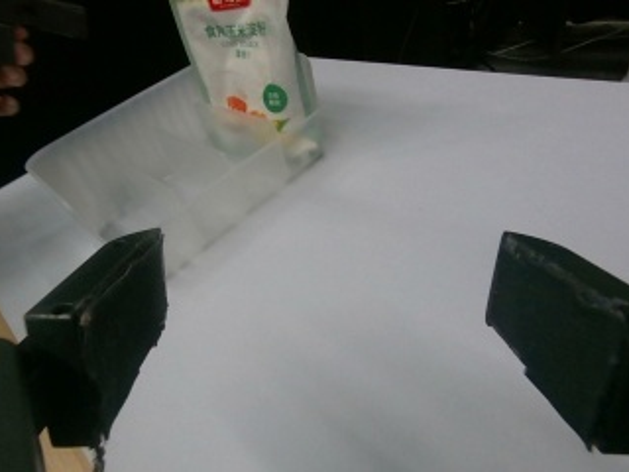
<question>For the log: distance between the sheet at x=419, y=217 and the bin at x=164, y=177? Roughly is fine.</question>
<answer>Approximately 0.27 meters.</answer>
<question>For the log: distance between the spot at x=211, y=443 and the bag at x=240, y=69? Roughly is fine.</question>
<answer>Approximately 0.31 meters.</answer>
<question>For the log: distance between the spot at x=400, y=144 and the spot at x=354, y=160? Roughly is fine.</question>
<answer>Approximately 0.04 meters.</answer>
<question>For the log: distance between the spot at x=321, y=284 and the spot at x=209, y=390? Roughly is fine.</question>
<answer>Approximately 0.10 meters.</answer>
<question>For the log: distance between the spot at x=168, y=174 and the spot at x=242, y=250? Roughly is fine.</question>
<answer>Approximately 0.16 meters.</answer>
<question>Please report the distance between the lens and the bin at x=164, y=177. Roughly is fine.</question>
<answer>Approximately 0.44 meters.</answer>
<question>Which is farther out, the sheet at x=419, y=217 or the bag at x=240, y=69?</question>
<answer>The bag.</answer>
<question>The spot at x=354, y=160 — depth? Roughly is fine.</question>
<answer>Approximately 0.40 meters.</answer>
